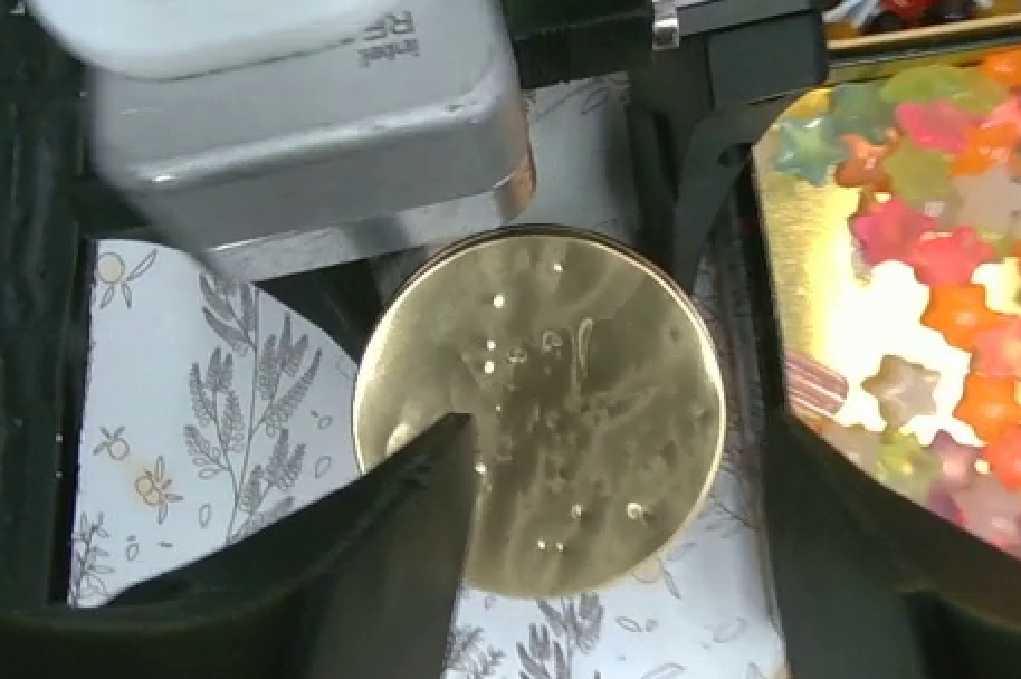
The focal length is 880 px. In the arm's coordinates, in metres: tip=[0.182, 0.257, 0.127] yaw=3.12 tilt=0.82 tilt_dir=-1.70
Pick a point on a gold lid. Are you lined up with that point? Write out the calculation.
Gold lid: at (548, 333)
Going straight down, the gripper lands at: (597, 394)
Offset right in the picture ~ -0.011 m
Offset up in the picture ~ 0.013 m
Picture right, in the arm's axes = (cos(yaw), sin(yaw)) = (cos(3.12), sin(3.12)) = (-1.000, 0.022)
Picture up, in the arm's axes = (-sin(yaw), cos(yaw)) = (-0.022, -1.000)
Move = offset right * picture right + offset up * picture up = -0.011 * (-1.000, 0.022) + 0.013 * (-0.022, -1.000) = (0.011, -0.013) m
Target = tip + move = (0.182, 0.257) + (0.011, -0.013) = (0.193, 0.244) m
Length of the move = sqrt(0.011**2 + (-0.013)**2) = 0.017 m
Lined up (within 0.02 m)? 0.017 < 0.02, so yes
